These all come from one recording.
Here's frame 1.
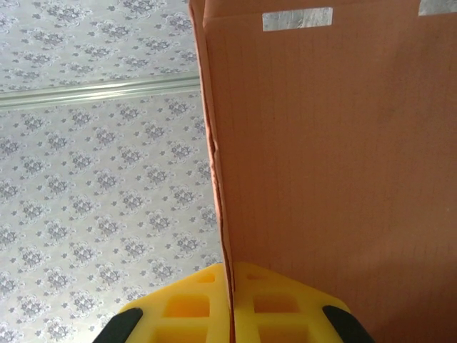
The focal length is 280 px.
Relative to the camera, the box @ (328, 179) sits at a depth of 8.9 centimetres.
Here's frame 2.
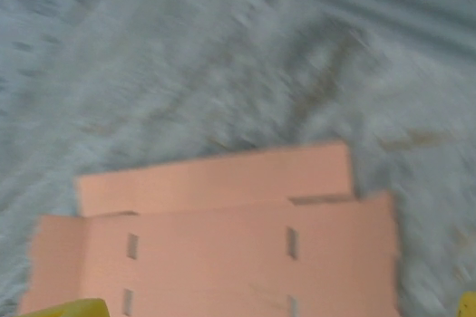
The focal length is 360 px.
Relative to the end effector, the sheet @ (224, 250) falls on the left.
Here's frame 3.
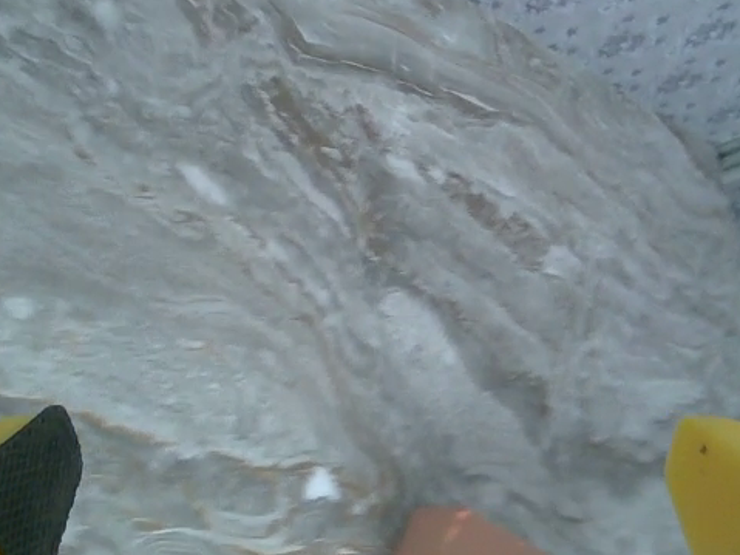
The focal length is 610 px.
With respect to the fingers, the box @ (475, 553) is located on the right.
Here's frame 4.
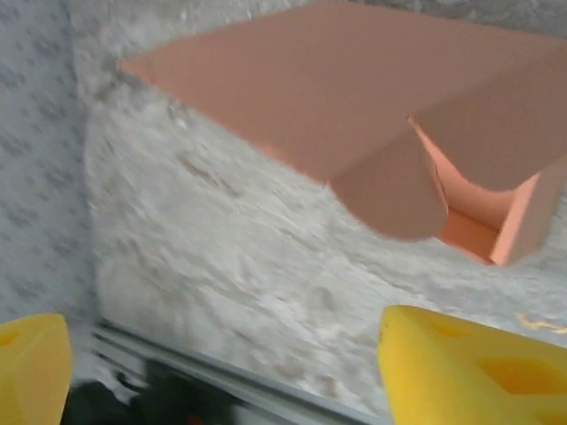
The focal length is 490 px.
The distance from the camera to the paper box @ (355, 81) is 18.7 centimetres.
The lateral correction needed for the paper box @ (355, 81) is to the right.
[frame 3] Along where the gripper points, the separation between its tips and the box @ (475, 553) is 13.6 centimetres.
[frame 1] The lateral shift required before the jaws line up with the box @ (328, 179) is 3.1 centimetres to the right.
